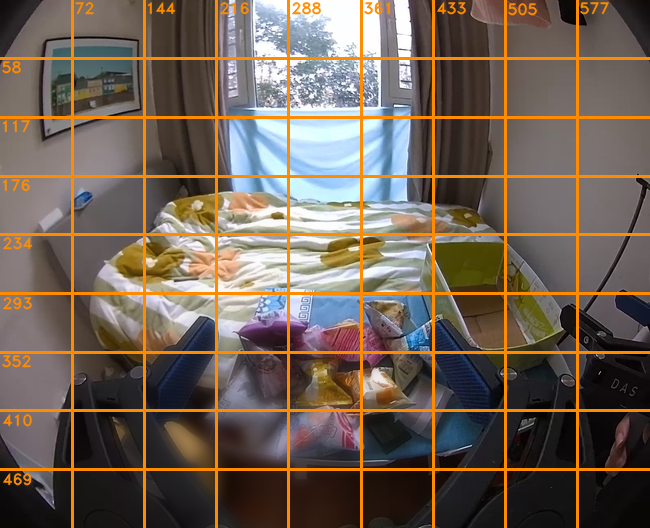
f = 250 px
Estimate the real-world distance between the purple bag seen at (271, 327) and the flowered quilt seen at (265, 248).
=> 77.6 cm
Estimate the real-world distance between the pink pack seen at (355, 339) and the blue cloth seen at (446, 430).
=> 24.0 cm
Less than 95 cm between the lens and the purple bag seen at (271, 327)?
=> yes
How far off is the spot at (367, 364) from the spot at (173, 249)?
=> 99.3 cm
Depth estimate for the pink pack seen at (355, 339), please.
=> 41.4 cm
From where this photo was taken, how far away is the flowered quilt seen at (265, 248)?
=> 114.4 cm
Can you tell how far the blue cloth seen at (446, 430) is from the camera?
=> 29.5 cm
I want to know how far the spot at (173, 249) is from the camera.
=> 100.6 cm
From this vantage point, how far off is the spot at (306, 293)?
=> 63.0 cm
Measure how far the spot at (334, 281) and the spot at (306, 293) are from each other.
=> 29.5 cm
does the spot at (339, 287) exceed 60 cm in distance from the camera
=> yes
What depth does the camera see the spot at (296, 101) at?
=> 146.8 cm
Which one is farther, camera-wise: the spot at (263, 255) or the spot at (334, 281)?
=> the spot at (263, 255)
